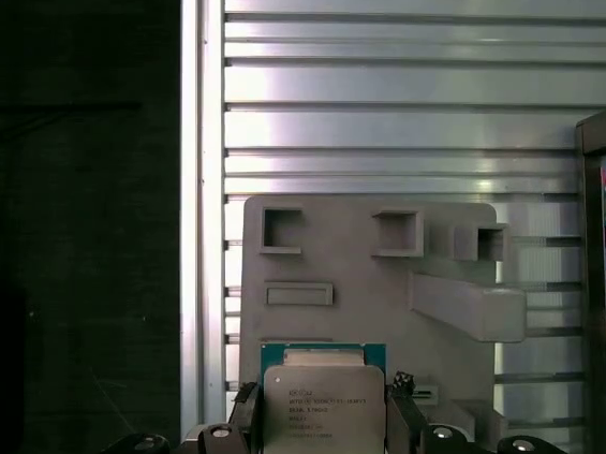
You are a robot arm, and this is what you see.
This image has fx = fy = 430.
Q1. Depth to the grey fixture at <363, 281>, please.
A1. approx. 0.361 meters

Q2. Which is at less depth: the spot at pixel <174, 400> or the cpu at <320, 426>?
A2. the cpu at <320, 426>

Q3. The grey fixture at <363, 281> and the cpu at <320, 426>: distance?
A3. approx. 0.220 meters

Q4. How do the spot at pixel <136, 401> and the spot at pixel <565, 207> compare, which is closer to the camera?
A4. the spot at pixel <565, 207>

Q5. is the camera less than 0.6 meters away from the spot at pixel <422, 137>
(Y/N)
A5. Y

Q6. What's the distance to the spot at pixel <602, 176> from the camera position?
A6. approx. 0.362 meters

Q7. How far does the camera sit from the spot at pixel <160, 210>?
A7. approx. 1.190 meters

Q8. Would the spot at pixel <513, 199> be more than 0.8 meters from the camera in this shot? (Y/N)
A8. N

